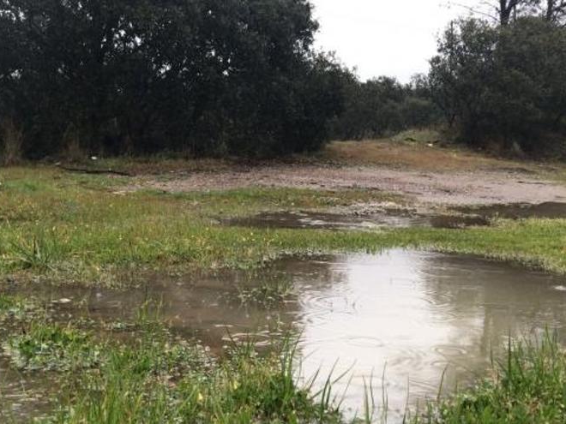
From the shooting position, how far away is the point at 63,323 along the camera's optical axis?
597 cm

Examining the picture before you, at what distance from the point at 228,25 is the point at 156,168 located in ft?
17.6

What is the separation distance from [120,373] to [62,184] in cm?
1285

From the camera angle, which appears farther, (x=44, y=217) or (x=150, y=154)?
(x=150, y=154)

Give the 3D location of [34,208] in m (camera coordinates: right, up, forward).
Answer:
(-4.14, 0.06, 11.90)

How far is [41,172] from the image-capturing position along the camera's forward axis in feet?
61.8

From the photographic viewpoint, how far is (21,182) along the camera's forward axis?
15.8 meters

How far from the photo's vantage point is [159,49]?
23.2 meters

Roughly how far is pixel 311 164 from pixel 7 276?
61.6 ft

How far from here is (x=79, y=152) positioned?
73.5 feet

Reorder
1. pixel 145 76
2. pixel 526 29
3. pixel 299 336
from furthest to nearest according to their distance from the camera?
pixel 526 29, pixel 145 76, pixel 299 336

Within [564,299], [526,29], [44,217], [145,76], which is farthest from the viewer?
[526,29]

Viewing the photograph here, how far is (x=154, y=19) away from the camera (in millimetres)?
21490

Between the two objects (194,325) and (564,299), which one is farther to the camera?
(564,299)

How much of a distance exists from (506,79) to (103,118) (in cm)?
1651

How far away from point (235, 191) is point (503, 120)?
60.3 feet

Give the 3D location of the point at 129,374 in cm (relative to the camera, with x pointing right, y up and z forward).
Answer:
(-95, -101, 444)

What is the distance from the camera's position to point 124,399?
385 cm

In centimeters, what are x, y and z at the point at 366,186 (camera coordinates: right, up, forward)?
(232, 71, 2014)

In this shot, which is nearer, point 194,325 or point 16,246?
point 194,325

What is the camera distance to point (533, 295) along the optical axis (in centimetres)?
786

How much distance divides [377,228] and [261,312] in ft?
20.8

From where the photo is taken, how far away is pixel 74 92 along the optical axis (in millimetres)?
23109
